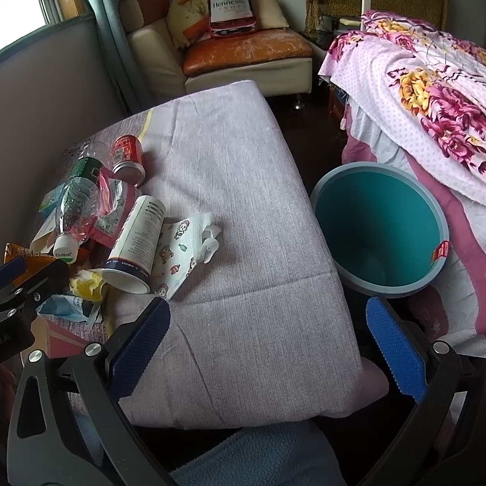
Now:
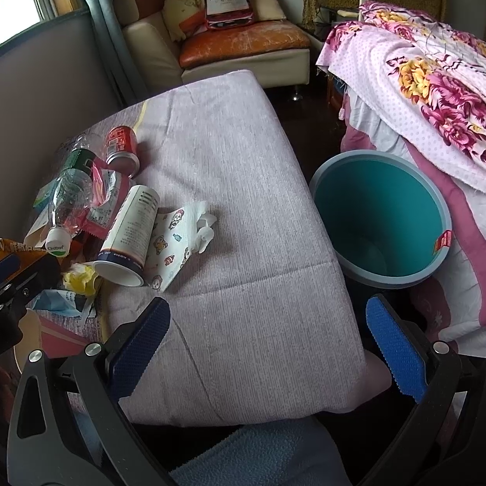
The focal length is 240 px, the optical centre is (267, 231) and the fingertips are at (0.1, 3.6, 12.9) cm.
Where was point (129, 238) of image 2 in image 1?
[137, 248]
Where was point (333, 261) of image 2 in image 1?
[332, 272]
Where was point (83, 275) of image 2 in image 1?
[90, 281]
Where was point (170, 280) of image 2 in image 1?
[175, 288]
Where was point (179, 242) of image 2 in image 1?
[185, 252]
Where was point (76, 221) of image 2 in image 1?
[83, 229]
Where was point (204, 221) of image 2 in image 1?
[209, 232]
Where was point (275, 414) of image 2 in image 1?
[275, 417]
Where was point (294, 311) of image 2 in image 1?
[294, 319]
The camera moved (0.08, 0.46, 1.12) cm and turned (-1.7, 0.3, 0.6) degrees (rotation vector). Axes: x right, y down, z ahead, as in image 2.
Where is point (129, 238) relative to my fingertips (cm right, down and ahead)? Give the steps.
Match in image 1: (137, 248)
Lens distortion: too large to triangulate
Depth by eye ≈ 21.3 cm
Right of the camera ≈ -13.9 cm
Down from the camera ≈ 0.7 cm
Offset = (right, down, depth) - fingertips = (-13.9, 0.7, 21.3) - (0.1, 3.6, 12.9) = (-14.0, -2.9, 8.4) cm
Between the fingers? no
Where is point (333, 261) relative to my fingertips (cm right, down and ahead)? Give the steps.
Match in image 1: (332, 272)
Lens distortion: small
Without the rotation = (332, 272) rotated by (1.7, -0.3, -0.6) degrees = (331, 264)
Disparity in y = 264 - 261 = 3 px, too small to triangulate
Depth by eye ≈ 22.9 cm
Right of the camera ≈ 6.5 cm
Down from the camera ≈ 2.9 cm
Offset = (right, down, depth) - fingertips = (6.5, 2.9, 22.9) - (0.1, 3.6, 12.9) = (6.4, -0.7, 10.0) cm
Between the fingers? no
